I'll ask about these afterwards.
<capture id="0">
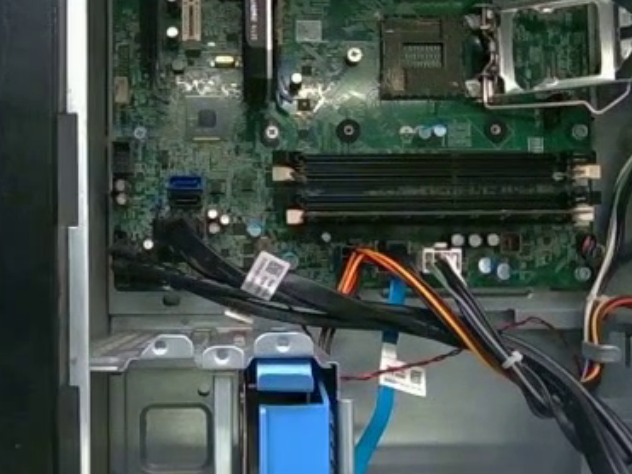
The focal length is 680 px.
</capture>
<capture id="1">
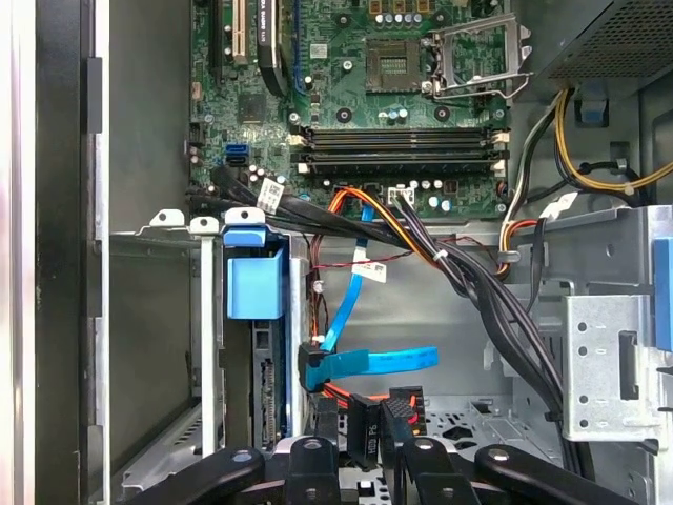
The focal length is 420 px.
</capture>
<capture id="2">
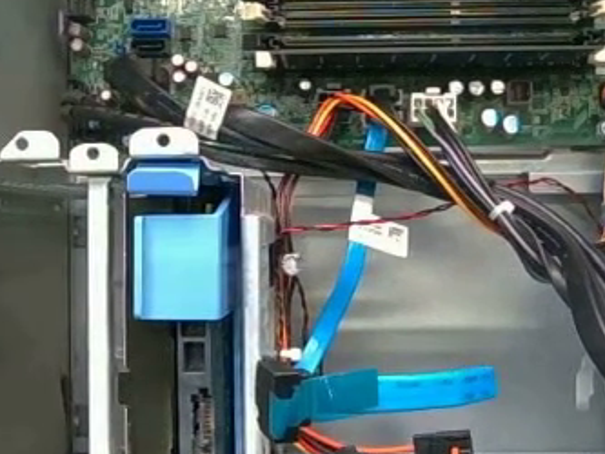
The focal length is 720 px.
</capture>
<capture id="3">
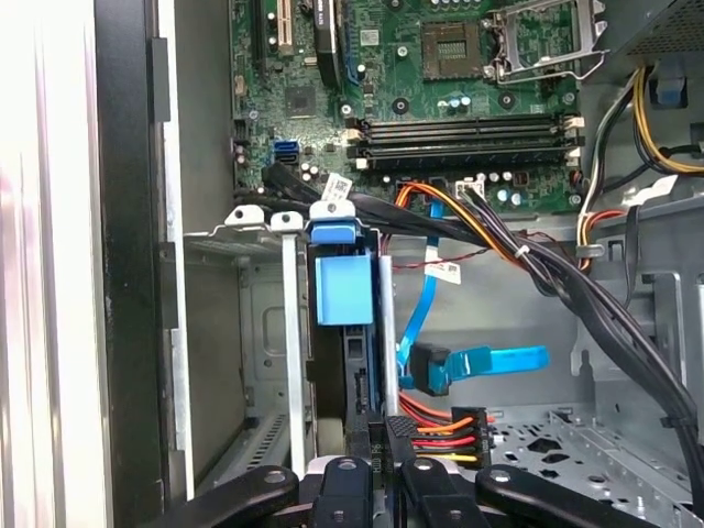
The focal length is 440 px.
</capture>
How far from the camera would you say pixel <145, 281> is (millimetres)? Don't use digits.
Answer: one hundred fifty-four millimetres
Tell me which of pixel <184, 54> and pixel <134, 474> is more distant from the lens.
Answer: pixel <184, 54>
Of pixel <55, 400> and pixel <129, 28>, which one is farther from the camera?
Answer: pixel <55, 400>
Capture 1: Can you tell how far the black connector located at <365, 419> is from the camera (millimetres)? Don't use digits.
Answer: one hundred fifty-five millimetres
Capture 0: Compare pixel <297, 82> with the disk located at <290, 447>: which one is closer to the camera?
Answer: the disk located at <290, 447>
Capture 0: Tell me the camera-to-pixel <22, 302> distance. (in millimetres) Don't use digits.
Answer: one hundred seventy-six millimetres
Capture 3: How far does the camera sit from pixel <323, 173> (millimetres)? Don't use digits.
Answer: three hundred eleven millimetres
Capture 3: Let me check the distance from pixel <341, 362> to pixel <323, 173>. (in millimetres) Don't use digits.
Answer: one hundred seventy-four millimetres
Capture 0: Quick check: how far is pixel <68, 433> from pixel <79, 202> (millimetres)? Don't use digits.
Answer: sixty-five millimetres
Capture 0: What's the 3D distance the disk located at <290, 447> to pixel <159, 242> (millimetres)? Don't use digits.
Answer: one hundred fifty-four millimetres
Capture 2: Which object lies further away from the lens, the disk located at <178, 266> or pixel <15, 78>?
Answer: pixel <15, 78>
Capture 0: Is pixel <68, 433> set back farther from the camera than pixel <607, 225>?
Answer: no
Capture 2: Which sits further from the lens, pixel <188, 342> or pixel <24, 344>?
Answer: pixel <24, 344>
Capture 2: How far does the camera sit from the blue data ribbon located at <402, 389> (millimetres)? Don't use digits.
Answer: two hundred fifteen millimetres
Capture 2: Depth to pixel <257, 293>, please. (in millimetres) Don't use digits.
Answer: one hundred ninety-two millimetres
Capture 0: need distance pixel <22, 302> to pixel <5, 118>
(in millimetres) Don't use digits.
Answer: fifty-one millimetres
